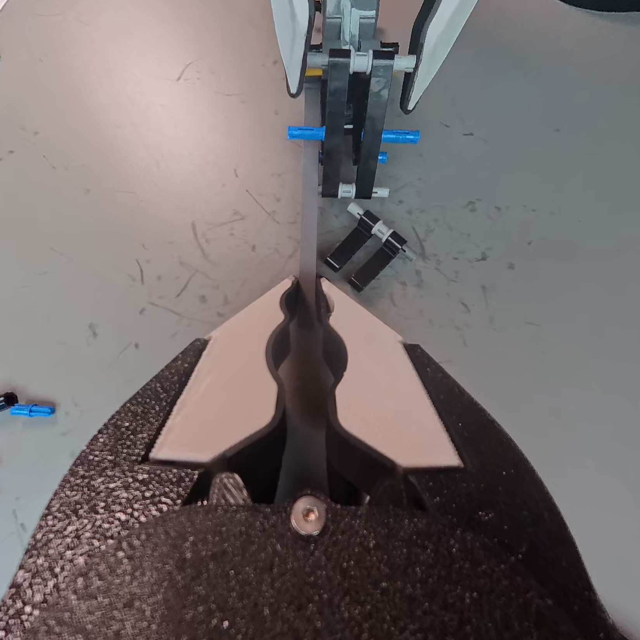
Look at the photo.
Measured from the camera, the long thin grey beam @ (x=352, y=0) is one hundred twenty-six millimetres away.
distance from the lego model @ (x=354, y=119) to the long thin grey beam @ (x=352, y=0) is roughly forty-four millimetres
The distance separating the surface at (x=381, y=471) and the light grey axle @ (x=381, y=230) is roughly one hundred eight millimetres.
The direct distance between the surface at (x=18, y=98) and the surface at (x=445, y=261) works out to two hundred fifty-eight millimetres.
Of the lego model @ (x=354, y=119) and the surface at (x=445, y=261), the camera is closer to the lego model @ (x=354, y=119).
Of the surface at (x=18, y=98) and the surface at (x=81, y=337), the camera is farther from the surface at (x=18, y=98).
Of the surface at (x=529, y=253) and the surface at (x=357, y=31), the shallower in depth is the surface at (x=357, y=31).
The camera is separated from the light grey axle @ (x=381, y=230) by one hundred forty-five millimetres.
